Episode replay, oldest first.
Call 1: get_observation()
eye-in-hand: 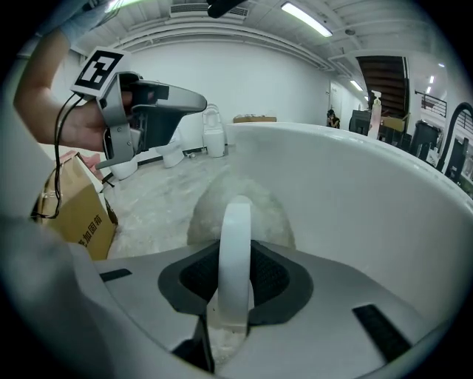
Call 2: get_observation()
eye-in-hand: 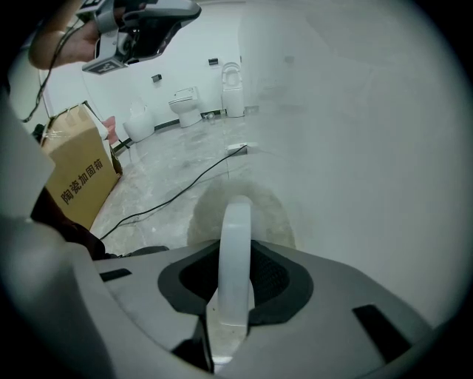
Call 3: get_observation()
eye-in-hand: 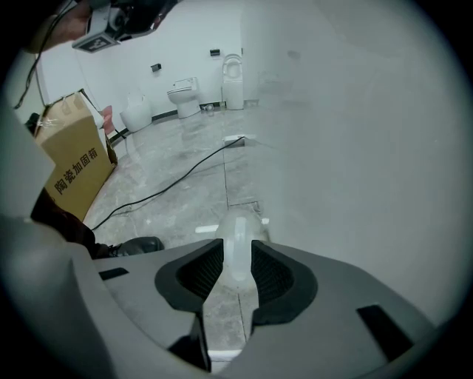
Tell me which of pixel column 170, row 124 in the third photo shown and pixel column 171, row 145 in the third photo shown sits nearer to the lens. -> Pixel column 171, row 145 in the third photo shown.
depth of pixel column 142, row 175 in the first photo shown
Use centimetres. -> 158 cm.
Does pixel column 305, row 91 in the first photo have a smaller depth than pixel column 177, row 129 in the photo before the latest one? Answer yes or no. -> No.
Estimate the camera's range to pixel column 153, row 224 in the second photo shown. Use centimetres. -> 35 cm.
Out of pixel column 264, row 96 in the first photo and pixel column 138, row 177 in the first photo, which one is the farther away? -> Pixel column 264, row 96 in the first photo.
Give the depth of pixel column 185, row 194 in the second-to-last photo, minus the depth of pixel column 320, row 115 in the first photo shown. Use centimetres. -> -253 cm.
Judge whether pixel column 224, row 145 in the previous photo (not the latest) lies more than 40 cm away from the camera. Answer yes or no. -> Yes.
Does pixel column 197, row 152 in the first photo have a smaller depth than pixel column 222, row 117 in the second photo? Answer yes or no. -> No.
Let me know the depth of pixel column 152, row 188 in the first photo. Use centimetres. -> 116 cm.
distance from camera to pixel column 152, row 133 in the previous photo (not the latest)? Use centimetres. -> 191 cm.
